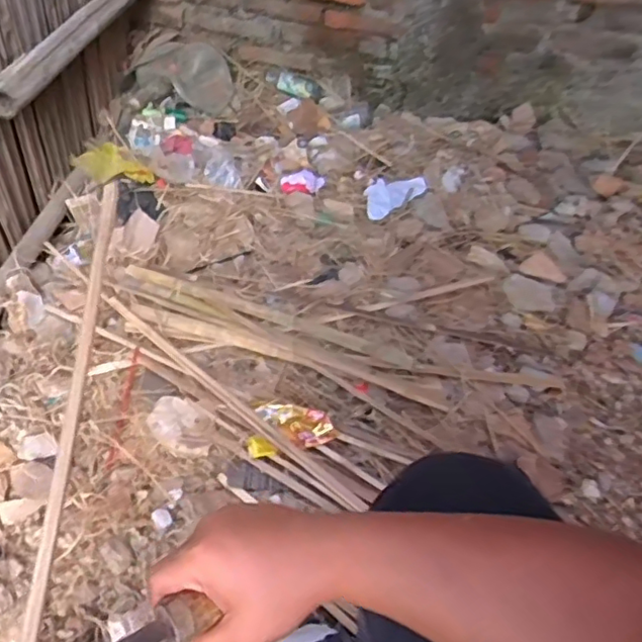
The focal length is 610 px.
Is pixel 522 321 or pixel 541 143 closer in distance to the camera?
pixel 522 321

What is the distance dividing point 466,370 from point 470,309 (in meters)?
0.146

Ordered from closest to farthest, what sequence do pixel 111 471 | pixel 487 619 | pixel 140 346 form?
pixel 487 619, pixel 111 471, pixel 140 346

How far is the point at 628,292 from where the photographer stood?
1301 millimetres

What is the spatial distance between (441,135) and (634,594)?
134.0cm

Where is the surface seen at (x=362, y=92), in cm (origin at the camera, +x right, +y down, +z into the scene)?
(11.3, -63.5, 166.2)

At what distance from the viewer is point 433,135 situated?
1569 mm

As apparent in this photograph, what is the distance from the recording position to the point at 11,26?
993 mm

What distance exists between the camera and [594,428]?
3.610 feet

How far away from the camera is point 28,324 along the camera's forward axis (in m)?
1.018

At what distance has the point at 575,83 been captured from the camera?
165.6 centimetres

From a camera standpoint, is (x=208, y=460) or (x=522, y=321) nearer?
(x=208, y=460)

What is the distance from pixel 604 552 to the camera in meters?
0.401

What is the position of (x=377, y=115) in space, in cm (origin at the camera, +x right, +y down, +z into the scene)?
(15.5, -57.0, 166.8)

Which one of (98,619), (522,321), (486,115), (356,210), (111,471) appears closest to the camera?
(98,619)

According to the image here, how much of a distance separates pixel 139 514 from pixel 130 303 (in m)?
0.383

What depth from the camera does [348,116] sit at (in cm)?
156.4

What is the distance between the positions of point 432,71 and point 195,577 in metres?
1.511

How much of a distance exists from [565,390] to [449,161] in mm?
630

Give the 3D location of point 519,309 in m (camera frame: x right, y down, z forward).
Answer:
(0.379, -0.025, 1.220)

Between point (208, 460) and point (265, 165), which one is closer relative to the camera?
point (208, 460)

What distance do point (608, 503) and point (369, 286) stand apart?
0.527 m

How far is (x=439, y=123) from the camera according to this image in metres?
1.619
